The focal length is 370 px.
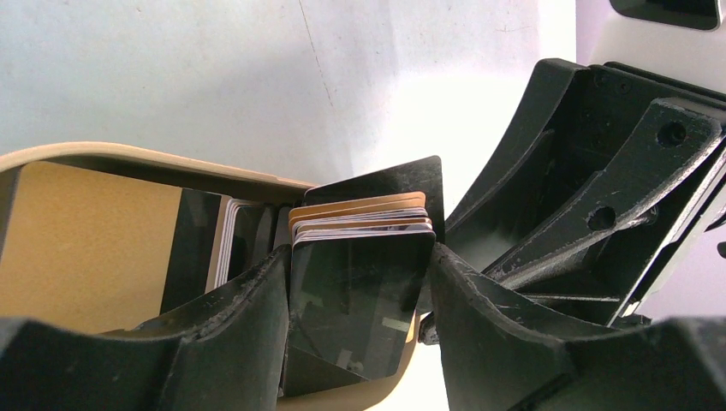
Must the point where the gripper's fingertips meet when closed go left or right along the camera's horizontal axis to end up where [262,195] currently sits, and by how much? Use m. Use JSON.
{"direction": "left", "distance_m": 0.034}

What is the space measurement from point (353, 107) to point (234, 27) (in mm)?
79

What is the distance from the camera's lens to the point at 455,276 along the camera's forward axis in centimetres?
10.6

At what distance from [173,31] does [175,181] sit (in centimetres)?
6.8

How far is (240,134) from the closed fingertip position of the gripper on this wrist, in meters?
0.073

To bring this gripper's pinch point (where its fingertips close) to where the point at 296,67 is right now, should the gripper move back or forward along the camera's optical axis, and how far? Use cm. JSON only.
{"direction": "forward", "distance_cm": 3.2}

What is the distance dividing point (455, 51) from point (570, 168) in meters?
0.184

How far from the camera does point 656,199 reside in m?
0.117

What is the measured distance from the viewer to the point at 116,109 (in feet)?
0.407

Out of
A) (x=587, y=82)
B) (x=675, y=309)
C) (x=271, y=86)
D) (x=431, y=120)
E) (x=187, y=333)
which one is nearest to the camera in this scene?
(x=187, y=333)

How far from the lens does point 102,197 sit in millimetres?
92

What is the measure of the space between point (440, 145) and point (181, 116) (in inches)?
8.02

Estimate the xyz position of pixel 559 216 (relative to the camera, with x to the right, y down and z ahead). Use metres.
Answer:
(0.069, 0.003, 0.130)

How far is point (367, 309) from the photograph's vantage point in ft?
0.469

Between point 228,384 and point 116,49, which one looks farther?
point 116,49

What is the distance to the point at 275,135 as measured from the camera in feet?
0.572

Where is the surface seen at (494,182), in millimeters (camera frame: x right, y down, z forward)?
(57, -10, 161)

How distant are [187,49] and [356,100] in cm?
9.9

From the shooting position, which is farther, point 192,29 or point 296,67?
point 296,67

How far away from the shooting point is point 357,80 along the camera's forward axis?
0.217 meters

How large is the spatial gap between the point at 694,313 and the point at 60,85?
1018mm

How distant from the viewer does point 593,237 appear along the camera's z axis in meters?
0.126

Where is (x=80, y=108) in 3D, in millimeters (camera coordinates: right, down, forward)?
(-91, -32, 117)

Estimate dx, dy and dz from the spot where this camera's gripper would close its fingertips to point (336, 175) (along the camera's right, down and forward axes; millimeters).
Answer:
(-15, -36, 58)

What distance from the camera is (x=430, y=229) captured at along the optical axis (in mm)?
134

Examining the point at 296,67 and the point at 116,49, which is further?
the point at 296,67

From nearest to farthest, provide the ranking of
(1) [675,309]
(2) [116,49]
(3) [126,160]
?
(3) [126,160] < (2) [116,49] < (1) [675,309]
